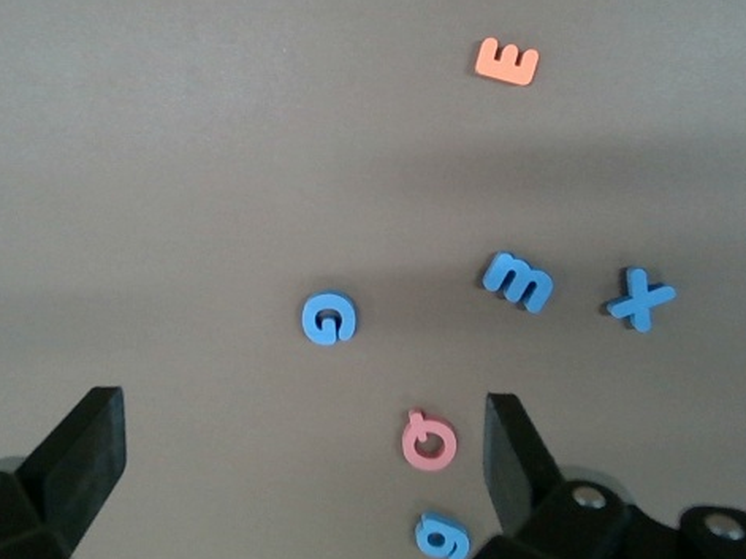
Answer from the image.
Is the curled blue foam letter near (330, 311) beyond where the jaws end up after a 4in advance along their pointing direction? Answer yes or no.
yes
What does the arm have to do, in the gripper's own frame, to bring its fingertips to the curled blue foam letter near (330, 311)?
right by 0.1in; down by 1.1in; forward by 8.1in
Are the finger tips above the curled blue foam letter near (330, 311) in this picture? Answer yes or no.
no
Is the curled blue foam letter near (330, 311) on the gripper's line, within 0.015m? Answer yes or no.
no
